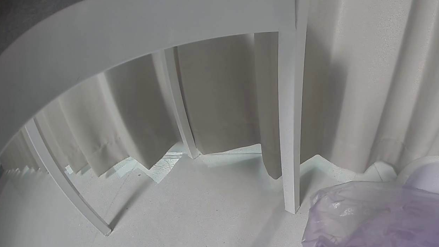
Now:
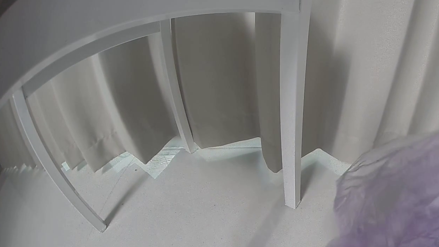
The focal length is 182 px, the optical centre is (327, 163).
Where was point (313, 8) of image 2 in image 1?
[310, 20]
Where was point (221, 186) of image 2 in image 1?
[223, 191]
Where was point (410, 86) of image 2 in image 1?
[407, 93]
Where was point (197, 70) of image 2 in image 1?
[198, 79]
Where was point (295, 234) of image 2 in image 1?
[294, 238]
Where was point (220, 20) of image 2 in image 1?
hidden
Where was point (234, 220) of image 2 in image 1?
[236, 225]
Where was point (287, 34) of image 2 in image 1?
[285, 50]
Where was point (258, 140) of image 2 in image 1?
[258, 146]
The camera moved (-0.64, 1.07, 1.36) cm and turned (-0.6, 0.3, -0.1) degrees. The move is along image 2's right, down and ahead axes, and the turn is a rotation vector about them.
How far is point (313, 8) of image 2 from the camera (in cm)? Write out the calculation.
In image 1: (310, 20)
Lens distortion: too large to triangulate
Estimated depth ≈ 25.8 cm
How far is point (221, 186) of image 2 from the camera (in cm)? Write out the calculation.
In image 1: (223, 191)
Lens distortion: too large to triangulate
Estimated depth ≈ 41.7 cm
